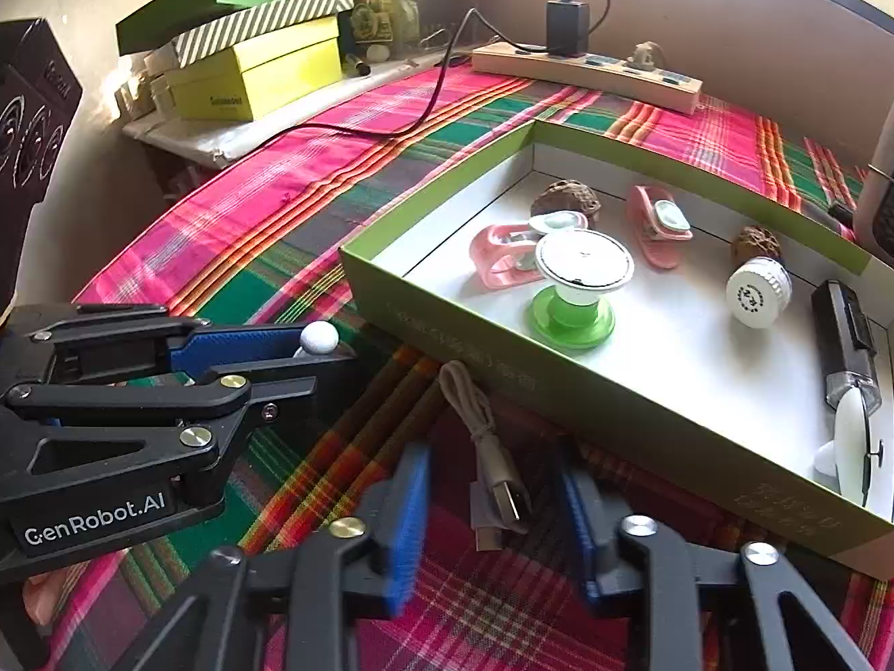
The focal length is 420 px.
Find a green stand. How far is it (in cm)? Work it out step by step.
Location: (582, 327)
Endpoints: (528, 309), (613, 329)
Apparent size = √((613 - 528)² + (329 - 309)²) = 87 px
True size ≈ 3.3 cm
Distance from the camera = focal length × true size / apparent size = 420 × 3.3 / 87 = 15.9 cm
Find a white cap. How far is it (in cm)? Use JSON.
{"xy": [759, 291], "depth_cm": 14.2}
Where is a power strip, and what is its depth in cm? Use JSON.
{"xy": [665, 89], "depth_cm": 32.1}
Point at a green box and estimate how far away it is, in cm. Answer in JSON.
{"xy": [608, 407], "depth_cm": 10.8}
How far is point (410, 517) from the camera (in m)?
0.083
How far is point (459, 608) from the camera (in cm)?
9.9
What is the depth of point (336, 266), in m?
0.189
